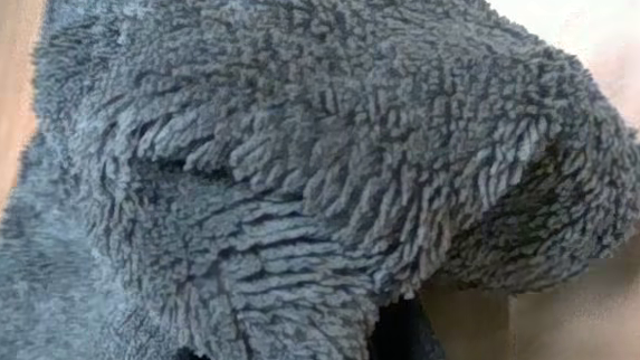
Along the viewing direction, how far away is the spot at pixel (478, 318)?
0.140 meters
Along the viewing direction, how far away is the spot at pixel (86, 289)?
0.129 meters
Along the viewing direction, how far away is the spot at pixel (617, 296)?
0.130 meters
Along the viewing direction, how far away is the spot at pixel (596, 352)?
0.132 meters
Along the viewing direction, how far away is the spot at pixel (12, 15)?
0.168 meters
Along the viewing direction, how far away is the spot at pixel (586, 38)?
0.129 meters
